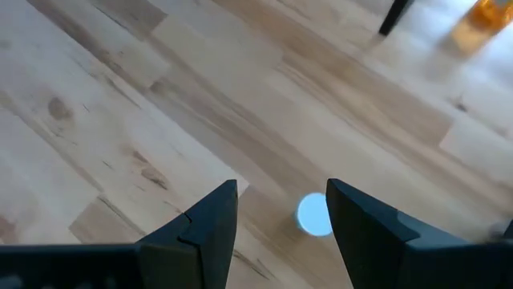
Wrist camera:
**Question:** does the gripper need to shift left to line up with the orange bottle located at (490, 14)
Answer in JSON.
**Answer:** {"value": false}

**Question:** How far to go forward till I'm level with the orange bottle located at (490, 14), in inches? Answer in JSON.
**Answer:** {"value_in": 8.2}

